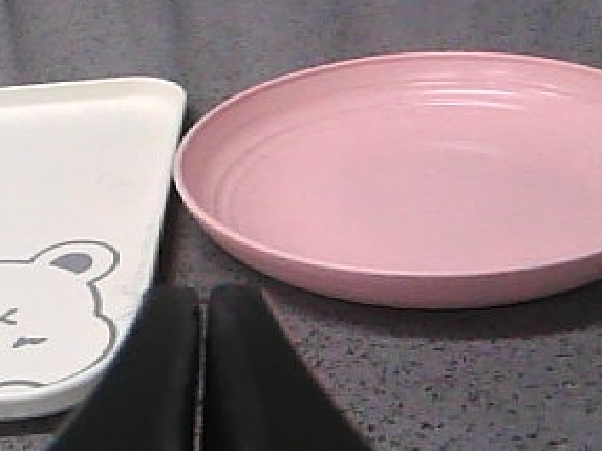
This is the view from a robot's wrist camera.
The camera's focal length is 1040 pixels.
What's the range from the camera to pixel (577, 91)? 45.7 centimeters
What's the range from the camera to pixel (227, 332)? 10.4 centimeters
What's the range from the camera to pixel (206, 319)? 10.7 centimeters
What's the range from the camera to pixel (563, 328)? 34.2 centimeters
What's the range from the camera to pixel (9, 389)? 32.7 centimeters
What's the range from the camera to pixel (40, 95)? 54.2 centimeters
